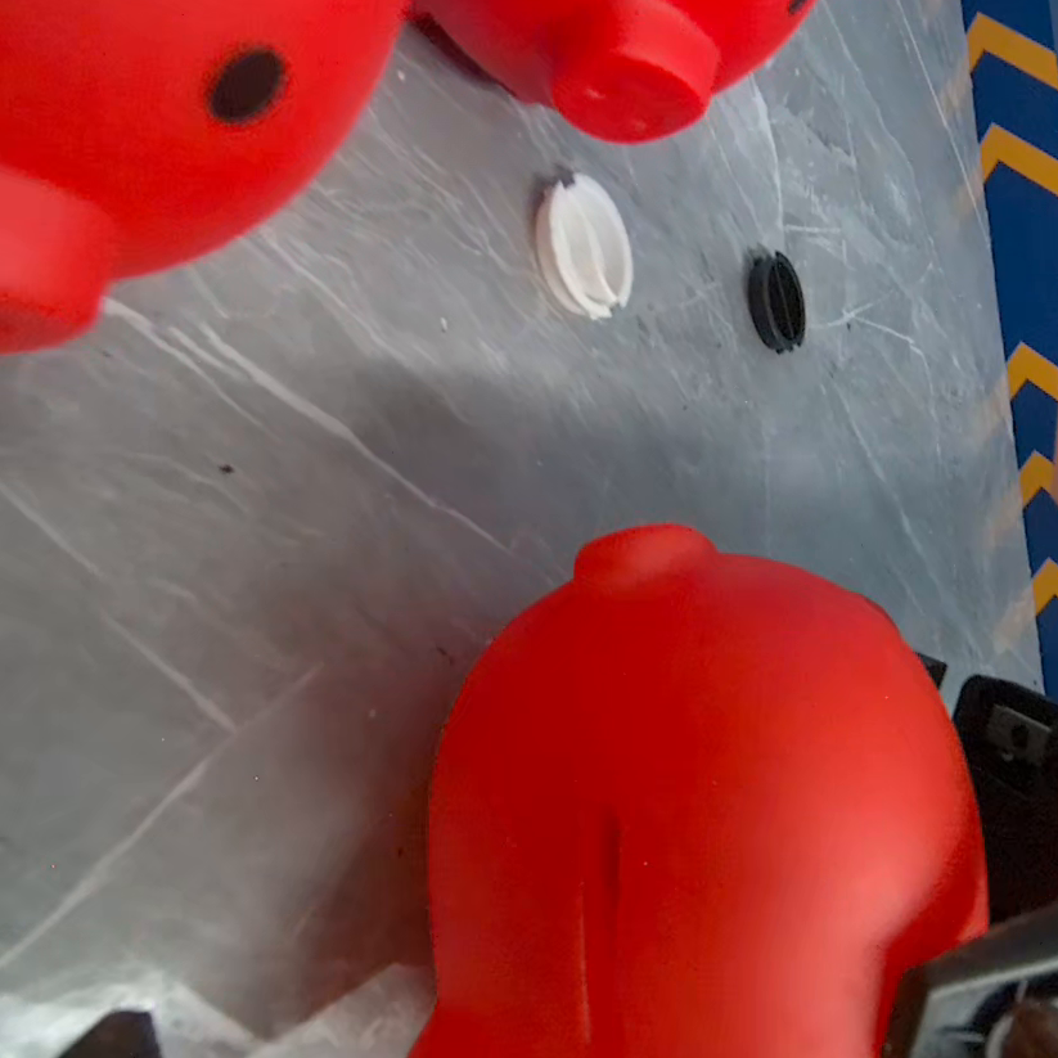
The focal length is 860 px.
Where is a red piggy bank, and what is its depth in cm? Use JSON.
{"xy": [705, 840], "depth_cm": 12.6}
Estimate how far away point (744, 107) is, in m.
0.33
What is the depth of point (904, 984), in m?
0.12
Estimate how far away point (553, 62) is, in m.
0.17
